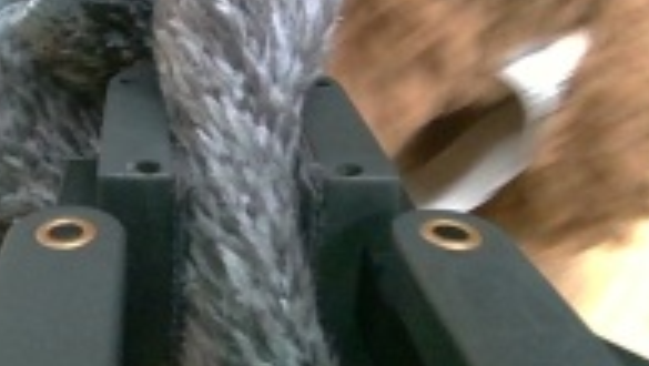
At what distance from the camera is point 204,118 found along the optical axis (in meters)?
0.087

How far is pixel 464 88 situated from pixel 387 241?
0.114 m

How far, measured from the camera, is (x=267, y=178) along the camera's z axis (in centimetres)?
8.7

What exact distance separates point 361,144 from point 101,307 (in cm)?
4.1

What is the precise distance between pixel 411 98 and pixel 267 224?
10.5 cm

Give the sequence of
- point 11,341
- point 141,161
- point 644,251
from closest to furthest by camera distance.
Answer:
point 11,341
point 141,161
point 644,251

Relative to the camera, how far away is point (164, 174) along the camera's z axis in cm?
8.0

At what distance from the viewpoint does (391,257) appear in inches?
3.16

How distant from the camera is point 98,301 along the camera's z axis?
6.4 cm

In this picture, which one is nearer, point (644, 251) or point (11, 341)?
point (11, 341)

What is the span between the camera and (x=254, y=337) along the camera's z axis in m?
0.083

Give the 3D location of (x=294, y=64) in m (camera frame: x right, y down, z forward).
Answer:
(-0.004, -0.015, 0.091)

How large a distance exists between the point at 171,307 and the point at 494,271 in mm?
36

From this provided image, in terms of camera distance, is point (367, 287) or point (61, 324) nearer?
point (61, 324)

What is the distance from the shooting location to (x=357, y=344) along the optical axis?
0.090m

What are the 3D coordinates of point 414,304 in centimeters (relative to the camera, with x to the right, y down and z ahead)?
(0.8, 1.2, 7.4)

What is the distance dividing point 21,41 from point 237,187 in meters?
0.047

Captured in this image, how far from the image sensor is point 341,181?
0.084 meters

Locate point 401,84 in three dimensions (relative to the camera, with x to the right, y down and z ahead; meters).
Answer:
(0.018, -0.024, 0.181)

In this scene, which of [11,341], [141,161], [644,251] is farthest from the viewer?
[644,251]

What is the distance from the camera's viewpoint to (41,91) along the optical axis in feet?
0.355

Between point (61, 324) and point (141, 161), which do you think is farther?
point (141, 161)
